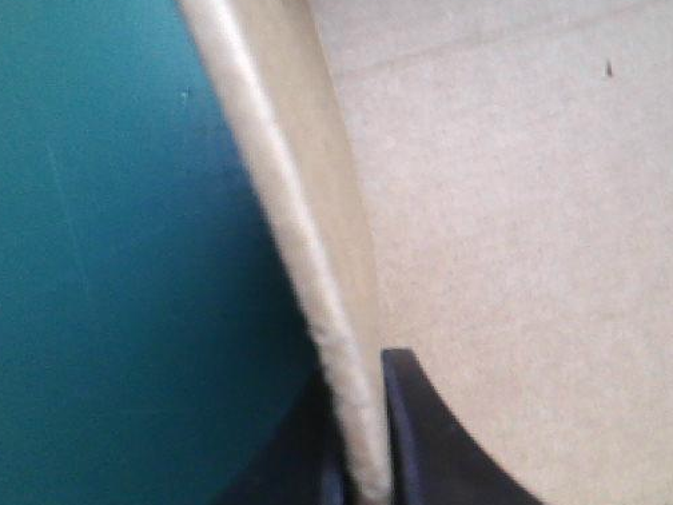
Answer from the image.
[request] Can you tell how far the spot at pixel (441, 306) is from the camera? Roughly is fine.
[reply] Roughly 8 inches
[request] how far apart the spot at pixel (482, 322) and the spot at pixel (544, 130)
Roughly is fine.
[reply] Roughly 2 inches
[request] The spot at pixel (11, 238): less than 10 inches from camera?
[reply] Yep
